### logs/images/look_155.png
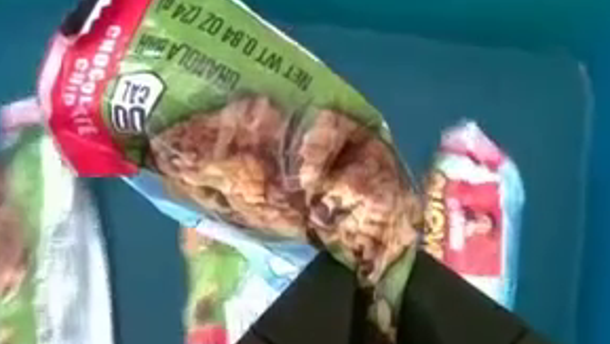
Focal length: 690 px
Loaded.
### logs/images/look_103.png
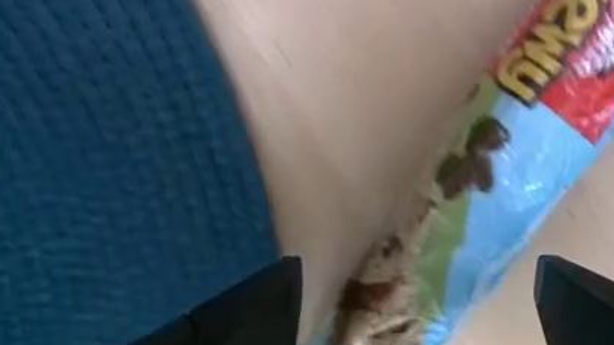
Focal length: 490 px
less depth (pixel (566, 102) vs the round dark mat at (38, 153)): pixel (566, 102)
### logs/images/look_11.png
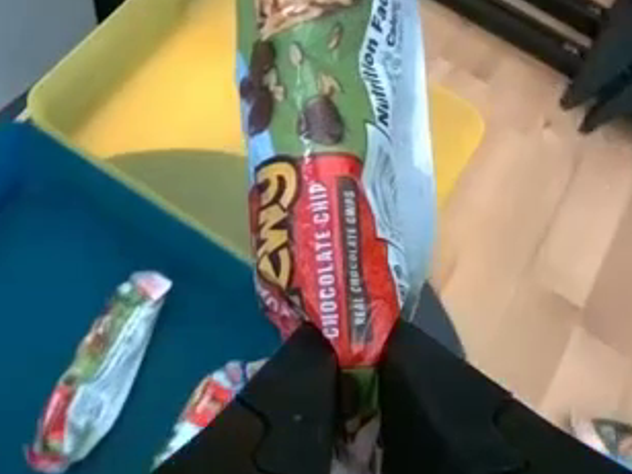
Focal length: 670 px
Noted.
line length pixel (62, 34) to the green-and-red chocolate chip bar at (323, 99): 150 centimetres
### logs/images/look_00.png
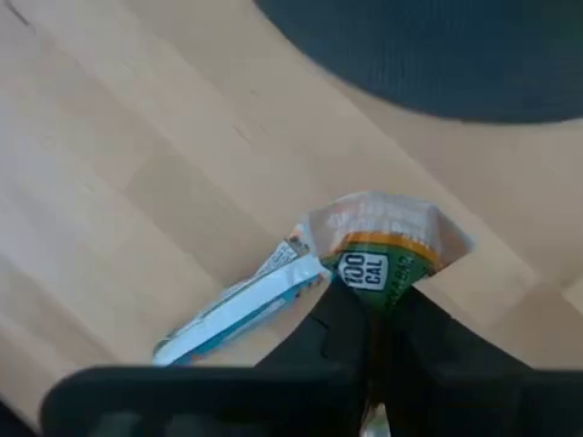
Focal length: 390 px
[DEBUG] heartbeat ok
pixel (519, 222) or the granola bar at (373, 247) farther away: pixel (519, 222)
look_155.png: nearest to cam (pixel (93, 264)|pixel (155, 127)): pixel (155, 127)
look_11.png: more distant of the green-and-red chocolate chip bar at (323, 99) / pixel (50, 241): pixel (50, 241)
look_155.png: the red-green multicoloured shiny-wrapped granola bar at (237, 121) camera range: 10 centimetres
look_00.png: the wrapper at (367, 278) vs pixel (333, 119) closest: the wrapper at (367, 278)
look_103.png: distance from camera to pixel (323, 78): 11 centimetres
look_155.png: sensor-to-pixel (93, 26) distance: 10 centimetres
